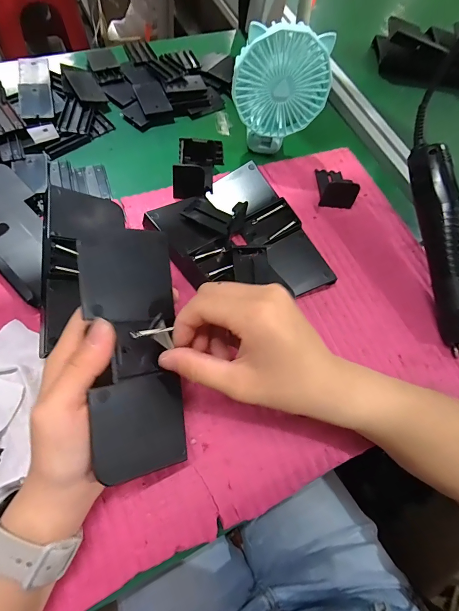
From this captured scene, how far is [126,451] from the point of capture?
0.217 meters

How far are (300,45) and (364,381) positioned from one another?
0.309 metres

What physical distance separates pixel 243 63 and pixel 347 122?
216 mm

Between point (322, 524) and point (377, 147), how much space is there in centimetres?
51.1

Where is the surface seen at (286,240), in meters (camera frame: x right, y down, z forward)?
(0.058, -0.067, 0.347)

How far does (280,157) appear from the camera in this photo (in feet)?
1.408

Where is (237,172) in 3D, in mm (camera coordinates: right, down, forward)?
(9, -152, 382)

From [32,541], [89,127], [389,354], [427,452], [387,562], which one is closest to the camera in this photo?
[32,541]

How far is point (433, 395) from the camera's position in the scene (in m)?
0.287

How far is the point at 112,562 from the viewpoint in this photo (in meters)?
0.232

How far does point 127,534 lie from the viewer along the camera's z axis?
0.239 meters

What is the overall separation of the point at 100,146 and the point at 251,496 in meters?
0.398

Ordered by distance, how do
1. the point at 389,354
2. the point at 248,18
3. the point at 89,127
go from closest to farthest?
the point at 389,354 → the point at 89,127 → the point at 248,18

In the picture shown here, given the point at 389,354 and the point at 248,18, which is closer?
the point at 389,354

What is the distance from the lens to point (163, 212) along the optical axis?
13.25 inches

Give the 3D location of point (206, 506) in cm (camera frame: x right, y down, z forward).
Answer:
(-1.8, 15.3, 25.3)

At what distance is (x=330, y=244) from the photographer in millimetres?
373

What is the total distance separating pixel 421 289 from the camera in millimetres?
368

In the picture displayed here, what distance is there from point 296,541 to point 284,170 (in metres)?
0.474

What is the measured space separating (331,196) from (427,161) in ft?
0.309

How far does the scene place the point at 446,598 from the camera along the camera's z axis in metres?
0.752

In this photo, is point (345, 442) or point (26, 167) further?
point (26, 167)

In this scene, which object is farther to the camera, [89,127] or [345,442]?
[89,127]
